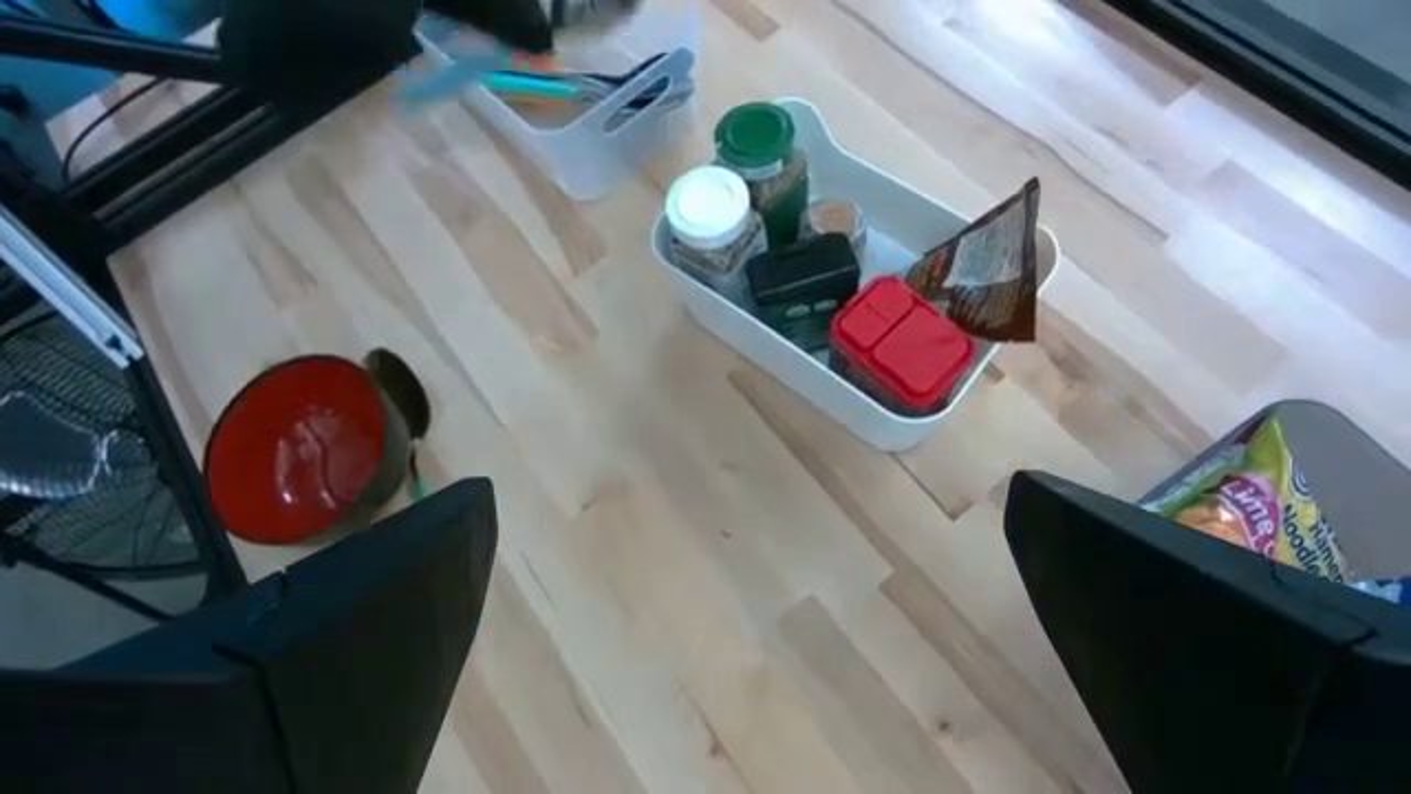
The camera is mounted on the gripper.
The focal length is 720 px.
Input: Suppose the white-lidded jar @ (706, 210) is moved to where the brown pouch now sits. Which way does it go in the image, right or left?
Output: right
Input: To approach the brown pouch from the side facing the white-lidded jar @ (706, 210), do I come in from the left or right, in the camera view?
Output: left
